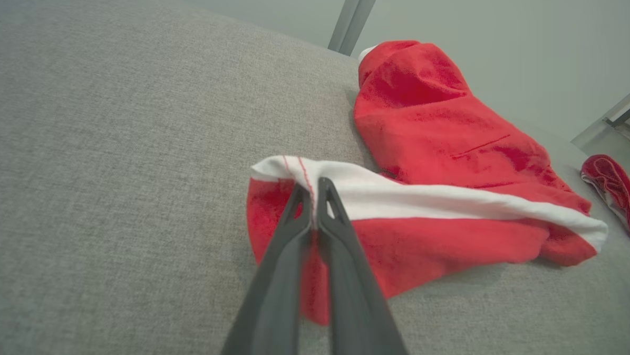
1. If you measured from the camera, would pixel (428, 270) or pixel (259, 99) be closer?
Pixel (428, 270).
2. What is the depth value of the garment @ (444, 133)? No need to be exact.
20 cm.
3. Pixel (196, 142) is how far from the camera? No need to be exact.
16 cm.
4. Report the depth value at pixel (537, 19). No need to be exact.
65 cm.
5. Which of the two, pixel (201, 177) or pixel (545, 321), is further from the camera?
Pixel (545, 321).
